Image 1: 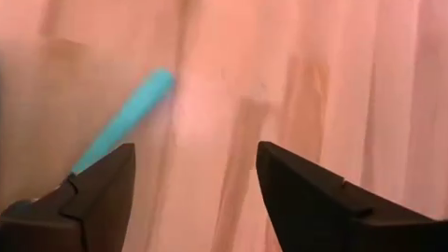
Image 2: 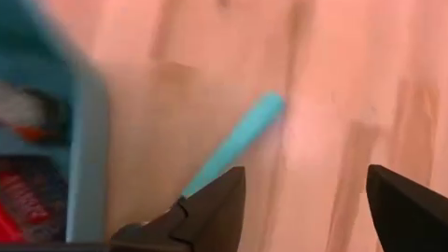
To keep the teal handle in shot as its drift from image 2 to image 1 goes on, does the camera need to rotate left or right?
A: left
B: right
A: left
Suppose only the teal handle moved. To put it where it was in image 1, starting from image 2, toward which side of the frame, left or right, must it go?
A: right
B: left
B: left
